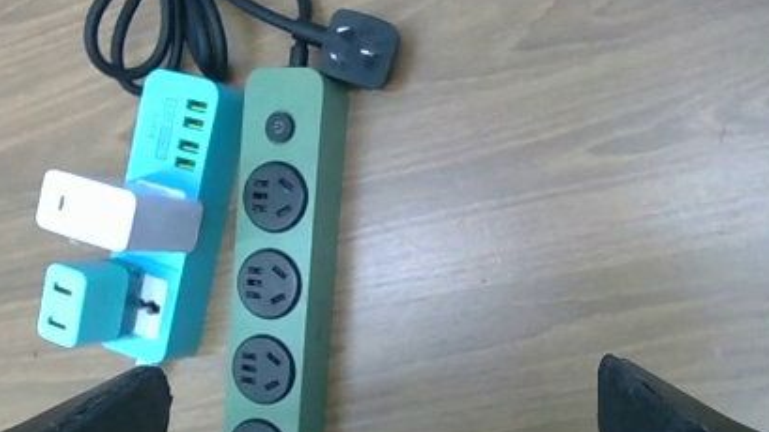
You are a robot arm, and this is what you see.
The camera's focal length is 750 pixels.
Question: I need the power strip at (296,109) at the white plug block at (149,216). Do I move it left or right in the picture?
Answer: left

Question: Tell me whether the white plug block at (149,216) needs to go down or up in the image to reach the black plug.
Answer: up

Question: Looking at this image, is the black plug too wide for a gripper whose fingers open to 2 cm? (yes/no)
Answer: yes

